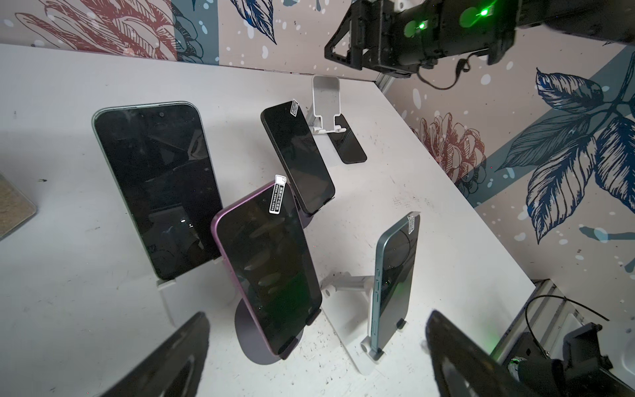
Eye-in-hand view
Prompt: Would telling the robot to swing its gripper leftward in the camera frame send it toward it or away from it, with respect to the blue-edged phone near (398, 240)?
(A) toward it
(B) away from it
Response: B

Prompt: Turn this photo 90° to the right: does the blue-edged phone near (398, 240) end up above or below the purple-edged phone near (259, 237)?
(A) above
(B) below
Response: B

